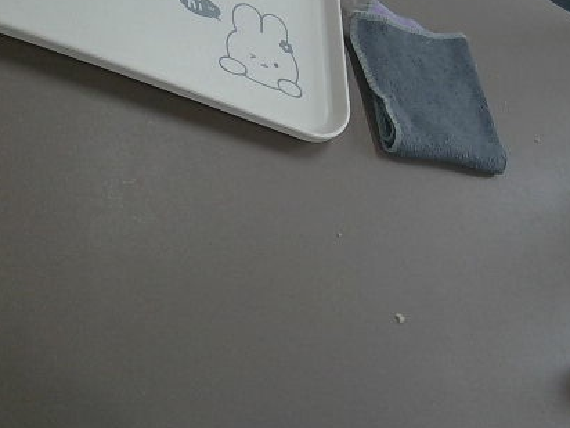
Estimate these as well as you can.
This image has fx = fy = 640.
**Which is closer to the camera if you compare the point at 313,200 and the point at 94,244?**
point at 94,244

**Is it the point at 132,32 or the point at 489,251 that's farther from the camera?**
point at 489,251

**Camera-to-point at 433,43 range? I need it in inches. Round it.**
20

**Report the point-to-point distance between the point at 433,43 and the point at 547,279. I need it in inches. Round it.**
8

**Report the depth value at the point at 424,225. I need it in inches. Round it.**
17

